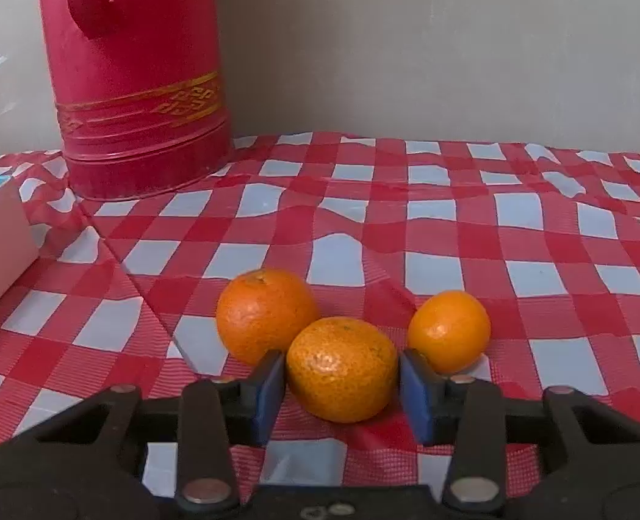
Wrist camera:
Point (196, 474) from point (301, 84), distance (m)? 0.395
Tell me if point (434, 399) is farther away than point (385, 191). No.
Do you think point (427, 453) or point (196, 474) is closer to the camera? point (196, 474)
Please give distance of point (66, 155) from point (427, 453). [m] 0.335
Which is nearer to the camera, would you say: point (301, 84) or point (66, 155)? point (66, 155)
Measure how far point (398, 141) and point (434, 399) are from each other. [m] 0.325
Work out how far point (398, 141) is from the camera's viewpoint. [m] 0.387
